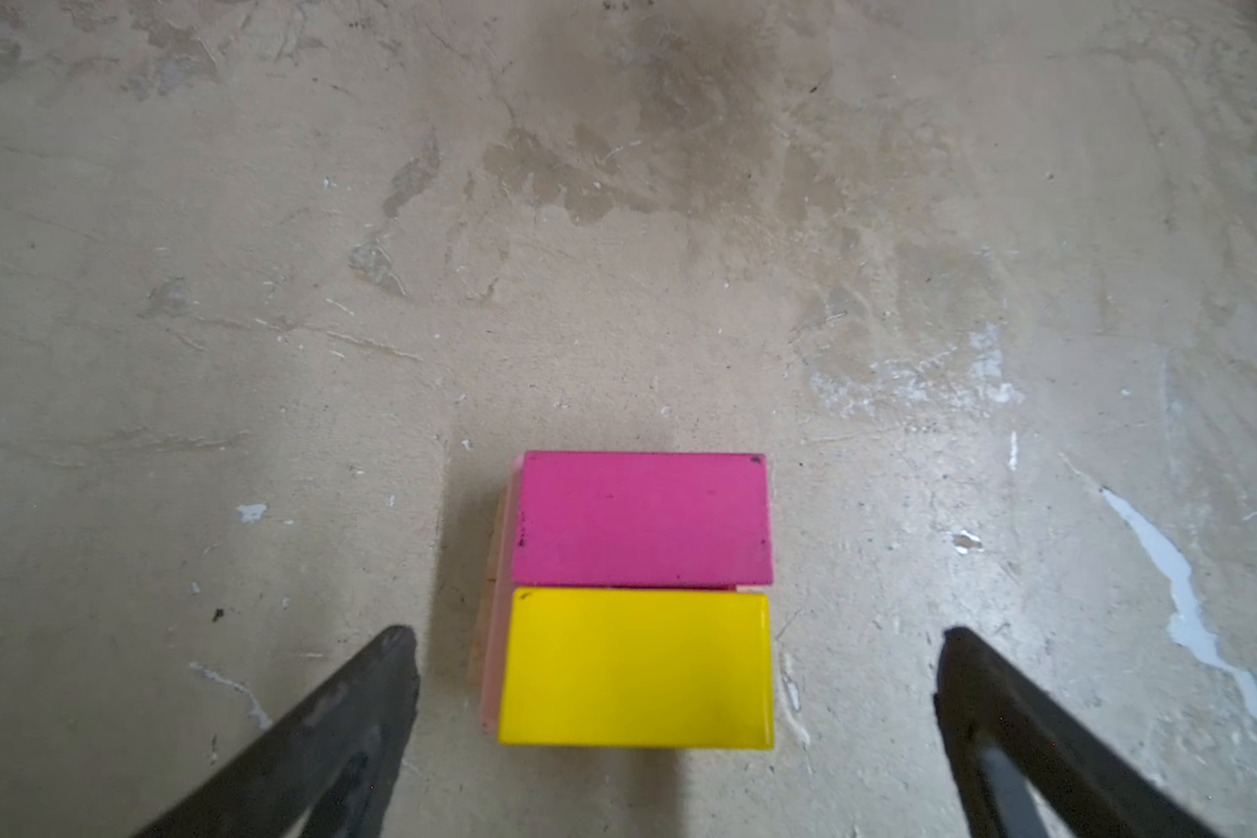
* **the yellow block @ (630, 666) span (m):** 0.058
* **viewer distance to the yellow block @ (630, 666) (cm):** 11.6
